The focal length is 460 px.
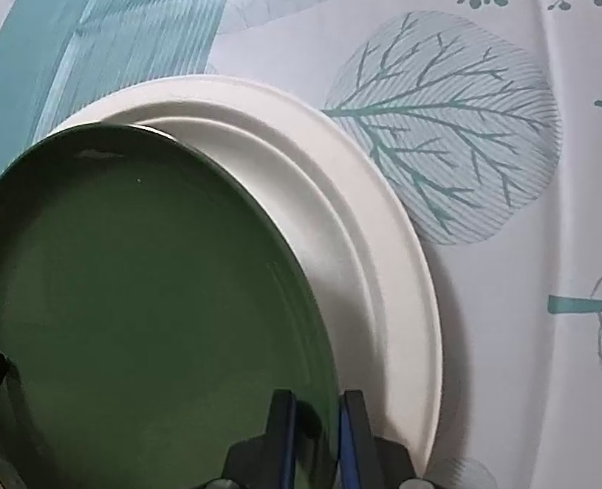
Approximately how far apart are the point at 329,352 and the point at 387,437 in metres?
0.034

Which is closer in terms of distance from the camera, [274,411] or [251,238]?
[274,411]

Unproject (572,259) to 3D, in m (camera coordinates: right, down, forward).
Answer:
(0.090, 0.003, 0.131)

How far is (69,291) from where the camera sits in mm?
156

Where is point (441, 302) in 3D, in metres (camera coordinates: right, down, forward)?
(0.046, 0.018, 0.142)

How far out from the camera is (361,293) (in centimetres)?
13.8

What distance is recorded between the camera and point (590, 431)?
0.116 metres

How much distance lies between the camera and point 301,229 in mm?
155

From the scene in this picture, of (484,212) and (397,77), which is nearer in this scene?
(484,212)

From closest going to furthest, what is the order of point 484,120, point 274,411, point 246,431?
point 274,411, point 246,431, point 484,120

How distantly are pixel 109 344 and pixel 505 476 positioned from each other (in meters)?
0.144

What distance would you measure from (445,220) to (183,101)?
10.8 cm

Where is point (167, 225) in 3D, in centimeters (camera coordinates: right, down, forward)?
(-4.4, -0.7, 14.4)

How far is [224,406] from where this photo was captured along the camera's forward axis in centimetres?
13.2

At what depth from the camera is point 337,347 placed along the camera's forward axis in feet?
0.457

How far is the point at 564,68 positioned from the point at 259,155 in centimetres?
12.3

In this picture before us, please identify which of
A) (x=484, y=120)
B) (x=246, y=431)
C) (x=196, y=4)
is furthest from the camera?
(x=196, y=4)

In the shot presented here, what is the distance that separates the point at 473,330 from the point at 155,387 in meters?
0.107

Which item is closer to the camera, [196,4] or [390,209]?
[390,209]

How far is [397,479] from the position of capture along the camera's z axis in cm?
7.9

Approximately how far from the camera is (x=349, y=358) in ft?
0.447

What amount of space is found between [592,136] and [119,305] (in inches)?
7.10

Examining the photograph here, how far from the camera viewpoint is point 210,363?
13.6 centimetres
